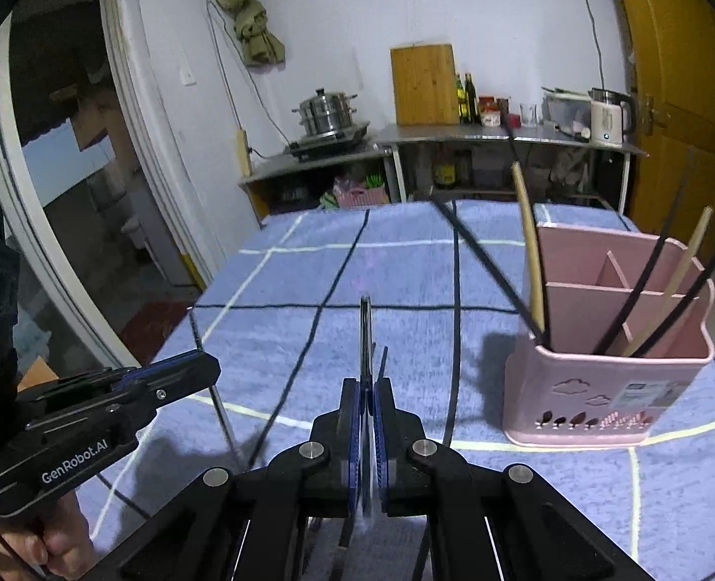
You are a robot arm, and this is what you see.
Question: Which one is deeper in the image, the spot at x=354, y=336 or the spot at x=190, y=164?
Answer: spot at x=190, y=164

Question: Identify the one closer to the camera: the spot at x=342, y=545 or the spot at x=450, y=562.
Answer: spot at x=450, y=562

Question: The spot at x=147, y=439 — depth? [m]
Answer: 0.27

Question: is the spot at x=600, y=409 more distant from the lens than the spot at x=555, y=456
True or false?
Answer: false

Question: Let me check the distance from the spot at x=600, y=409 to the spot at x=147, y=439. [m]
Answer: 0.44

